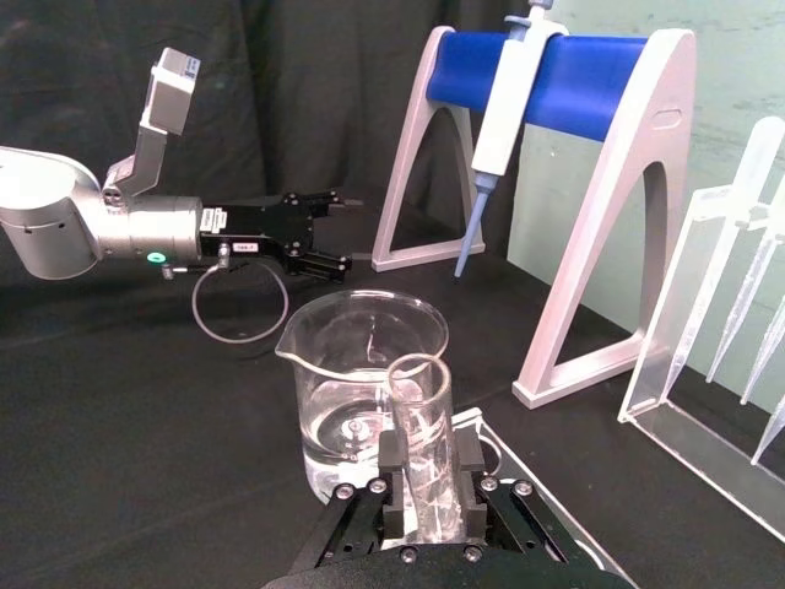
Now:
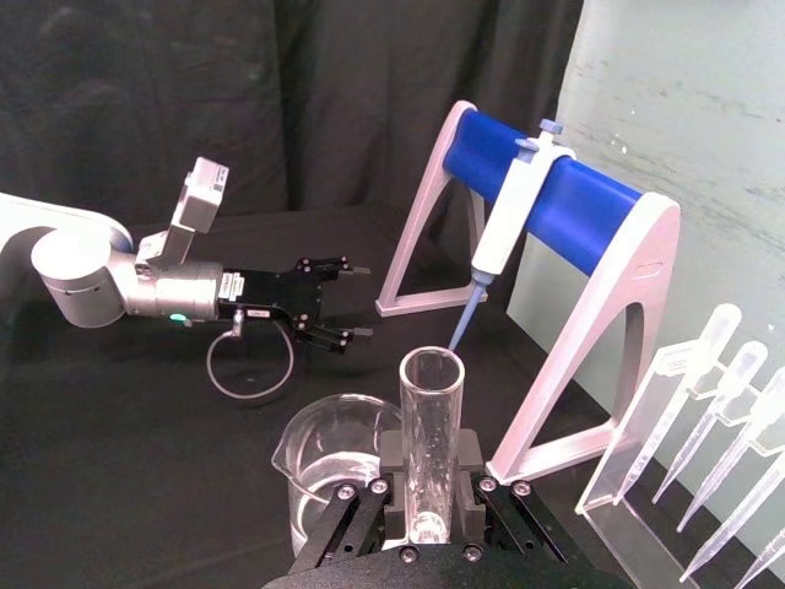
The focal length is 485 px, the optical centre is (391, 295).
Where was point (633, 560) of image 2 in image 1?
[692, 456]
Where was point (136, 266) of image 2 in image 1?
[105, 195]
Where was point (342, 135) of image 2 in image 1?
[317, 112]
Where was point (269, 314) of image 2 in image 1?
[257, 247]
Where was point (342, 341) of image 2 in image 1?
[341, 266]
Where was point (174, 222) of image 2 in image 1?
[143, 124]
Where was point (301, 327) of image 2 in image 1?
[294, 253]
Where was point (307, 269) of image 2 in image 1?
[294, 202]
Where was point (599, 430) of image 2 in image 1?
[626, 342]
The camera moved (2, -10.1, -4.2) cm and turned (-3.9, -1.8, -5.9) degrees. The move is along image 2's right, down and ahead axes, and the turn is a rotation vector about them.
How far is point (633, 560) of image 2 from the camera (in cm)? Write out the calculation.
Match in image 1: (692, 456)
Lens distortion: small
Without the rotation = (692, 456) rotated by (3.9, 1.8, 5.9) degrees = (690, 453)
Shift in y = 453 - 560 = -107 px
Pixels from centre = 453 - 295 = 158 px
Depth = (focal length * move down - pixels from centre * move ahead) / shift = (485 * (-10.1) - 158 * (-4.2)) / (-107) = (-4898.5 - (-663.6)) / (-107) = -4234.9 / (-107) = 39.6 cm
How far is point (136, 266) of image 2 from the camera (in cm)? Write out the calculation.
Match in image 1: (105, 195)
Lens distortion: small
Without the rotation = (105, 195) rotated by (3.9, 1.8, 5.9) degrees = (134, 134)
Shift in y = 134 - 266 = -132 px
Pixels from centre = 134 - 295 = -161 px
Depth = (focal length * move down - pixels from centre * move ahead) / shift = (485 * (-10.1) - (-161) * (-4.2)) / (-132) = (-4898.5 - 676.2) / (-132) = -5574.7 / (-132) = 42.2 cm
